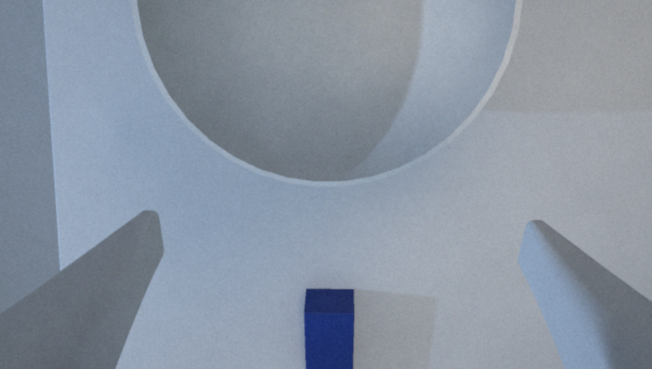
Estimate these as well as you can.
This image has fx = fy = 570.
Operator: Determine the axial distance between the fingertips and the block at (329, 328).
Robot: 17.6 centimetres
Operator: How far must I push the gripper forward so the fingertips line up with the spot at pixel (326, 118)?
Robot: 18.4 centimetres
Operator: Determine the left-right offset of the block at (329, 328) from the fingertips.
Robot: 0.4 centimetres to the left
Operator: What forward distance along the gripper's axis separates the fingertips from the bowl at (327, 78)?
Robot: 20.1 centimetres
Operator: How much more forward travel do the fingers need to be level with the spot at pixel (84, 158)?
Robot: 20.9 centimetres
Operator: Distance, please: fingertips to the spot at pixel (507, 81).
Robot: 23.2 centimetres
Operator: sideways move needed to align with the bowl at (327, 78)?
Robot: 0.6 centimetres to the left
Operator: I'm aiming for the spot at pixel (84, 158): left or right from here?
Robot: left
